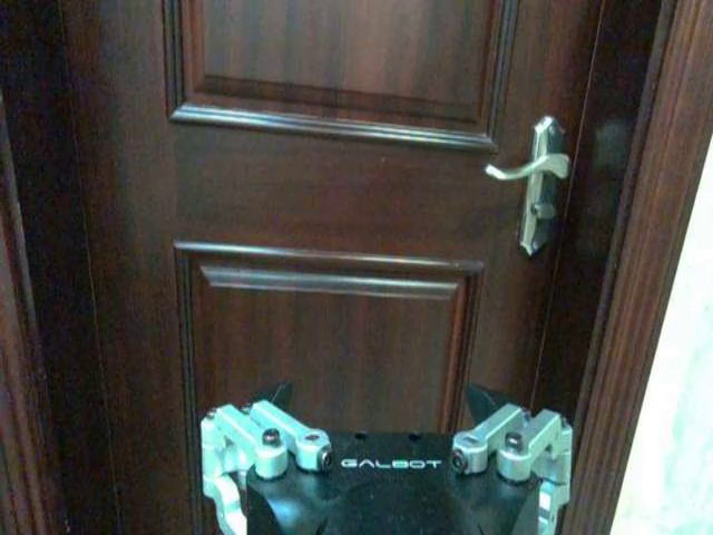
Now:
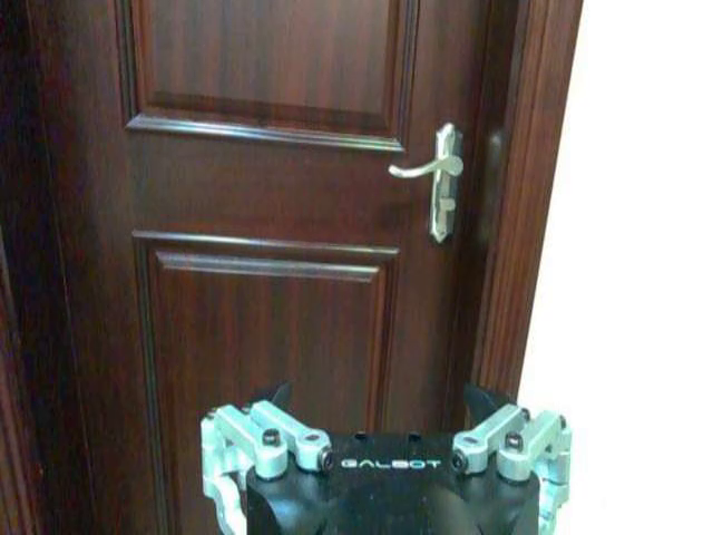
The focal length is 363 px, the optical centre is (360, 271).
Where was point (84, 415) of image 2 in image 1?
[113, 452]
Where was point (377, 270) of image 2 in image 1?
[456, 286]
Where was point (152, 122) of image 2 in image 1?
[200, 111]
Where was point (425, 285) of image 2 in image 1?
[509, 304]
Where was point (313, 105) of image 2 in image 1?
[391, 92]
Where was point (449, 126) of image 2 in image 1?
[548, 120]
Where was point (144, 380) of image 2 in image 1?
[183, 413]
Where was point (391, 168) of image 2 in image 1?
[488, 168]
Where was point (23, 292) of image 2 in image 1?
[50, 316]
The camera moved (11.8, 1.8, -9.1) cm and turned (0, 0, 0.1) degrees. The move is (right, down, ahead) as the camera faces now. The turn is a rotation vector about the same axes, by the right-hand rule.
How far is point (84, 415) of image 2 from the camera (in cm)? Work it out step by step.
Match in image 1: (113, 452)
Lens distortion: small, but non-square pixels can throw off triangulation
Estimated depth ~ 66.5 cm
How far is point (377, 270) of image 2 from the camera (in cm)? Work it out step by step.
Match in image 1: (456, 286)
Lens distortion: small
With the camera's turn undone = (456, 286) rotated by (0, 0, -0.1) degrees = (456, 286)
Shift in x = 456 - 377 = 79 px
Pixels from centre = 456 - 360 = 96 px
Depth = (focal length * move right - pixels from centre * move ahead) / shift = (363 * 11.8 - 96 * (-9.1)) / 79 = (4283.4 - (-873.6)) / 79 = 5157 / 79 = 65.3 cm
